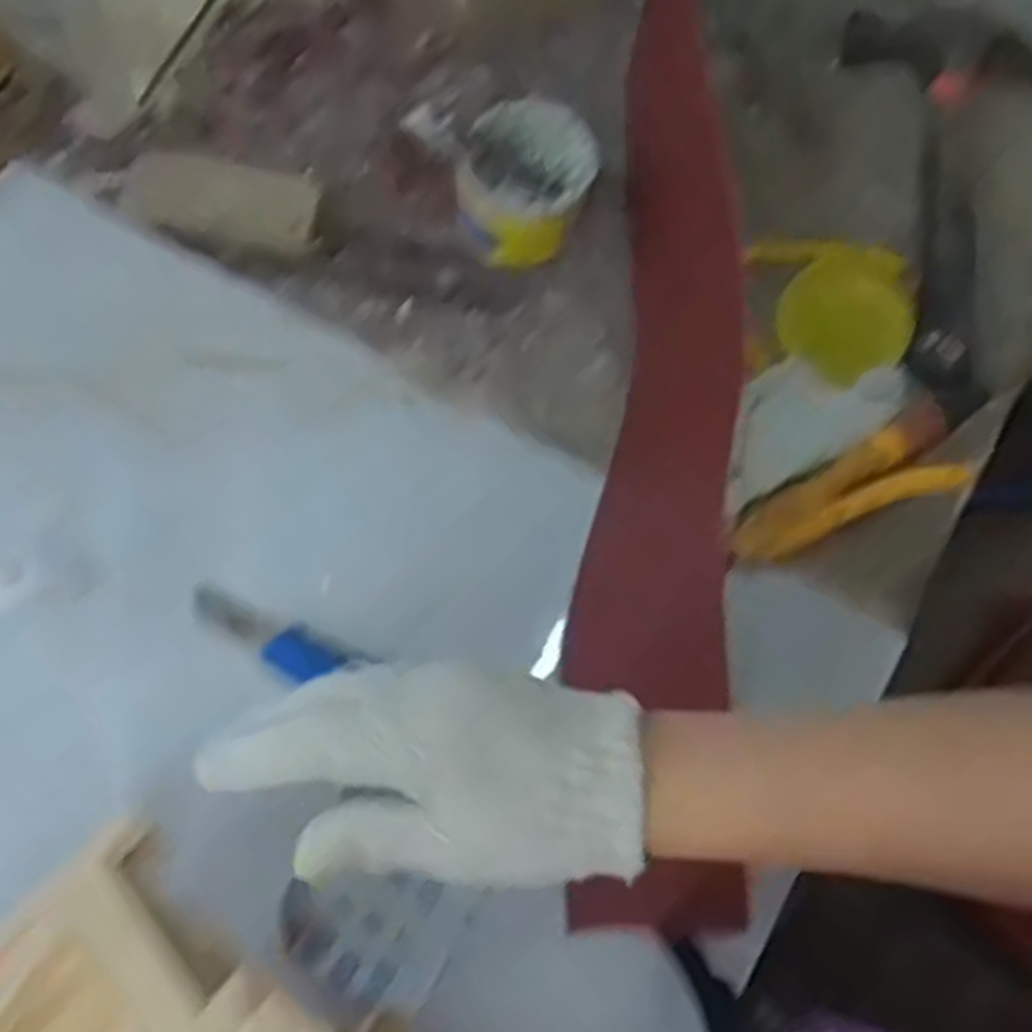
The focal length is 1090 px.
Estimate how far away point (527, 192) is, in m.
0.61
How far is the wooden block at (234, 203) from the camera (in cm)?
66.4
